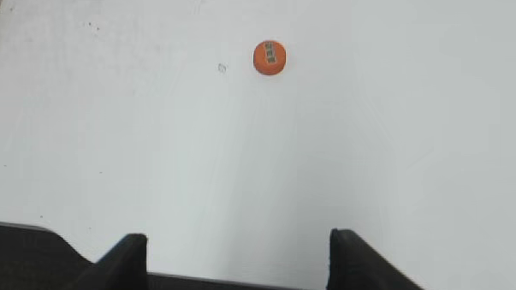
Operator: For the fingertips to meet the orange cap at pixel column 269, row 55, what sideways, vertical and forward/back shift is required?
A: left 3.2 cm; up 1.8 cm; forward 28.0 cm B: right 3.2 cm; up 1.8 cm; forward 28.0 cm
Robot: B
